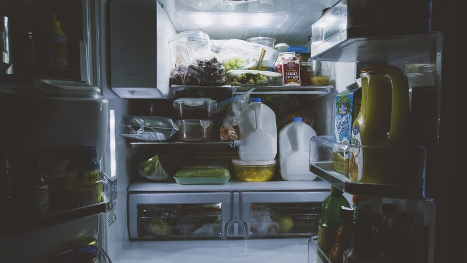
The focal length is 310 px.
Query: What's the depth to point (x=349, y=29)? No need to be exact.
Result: Roughly 63 centimeters.
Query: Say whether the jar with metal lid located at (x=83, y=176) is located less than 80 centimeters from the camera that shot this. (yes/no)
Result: Yes
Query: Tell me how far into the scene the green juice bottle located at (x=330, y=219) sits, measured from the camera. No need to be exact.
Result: I'd estimate 86 centimeters.
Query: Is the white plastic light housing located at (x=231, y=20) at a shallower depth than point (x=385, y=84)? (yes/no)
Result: No
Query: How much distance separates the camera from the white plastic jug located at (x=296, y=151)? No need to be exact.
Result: Somewhere near 130 centimeters.
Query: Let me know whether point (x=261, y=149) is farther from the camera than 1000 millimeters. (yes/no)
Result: Yes
